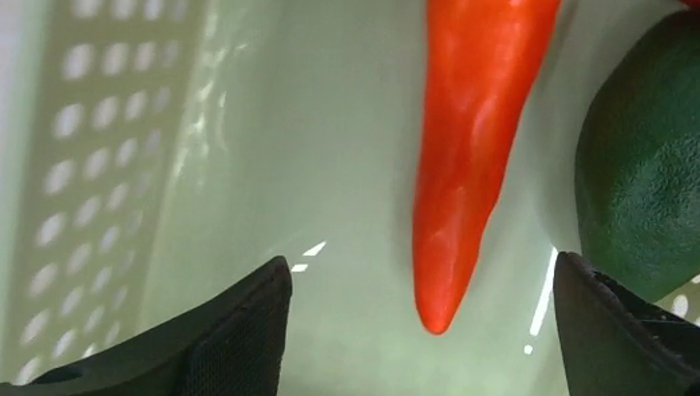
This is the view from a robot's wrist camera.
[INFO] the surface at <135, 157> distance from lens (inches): 7.5
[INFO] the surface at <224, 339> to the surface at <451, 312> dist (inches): 4.4
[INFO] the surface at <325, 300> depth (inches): 9.1
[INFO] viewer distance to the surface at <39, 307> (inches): 6.7
